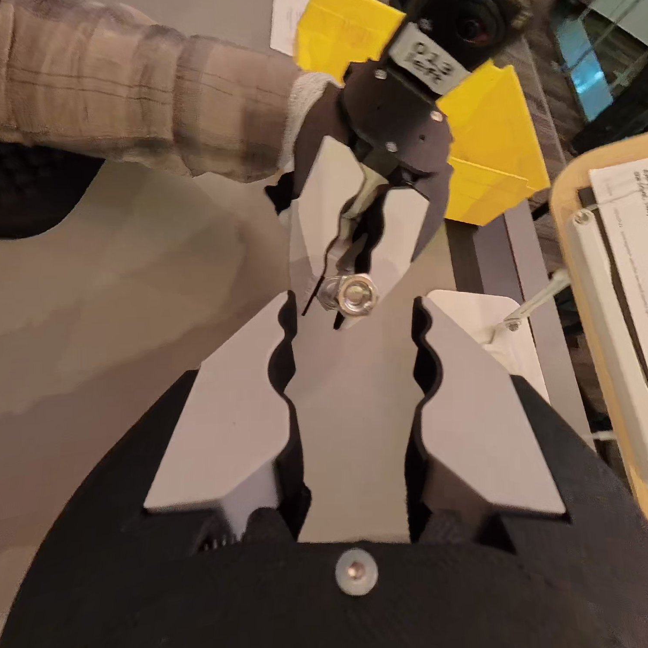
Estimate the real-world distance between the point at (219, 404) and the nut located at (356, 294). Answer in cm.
Approx. 7.5 cm
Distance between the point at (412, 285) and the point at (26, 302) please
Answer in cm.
Approx. 35.9 cm
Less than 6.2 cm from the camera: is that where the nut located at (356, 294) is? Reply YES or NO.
NO
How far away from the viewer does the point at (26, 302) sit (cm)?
Approx. 28.9 cm
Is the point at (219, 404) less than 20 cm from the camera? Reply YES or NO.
YES
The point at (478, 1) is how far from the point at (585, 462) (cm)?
Approx. 17.4 cm
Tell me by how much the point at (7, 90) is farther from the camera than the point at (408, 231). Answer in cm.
Approx. 6.9 cm
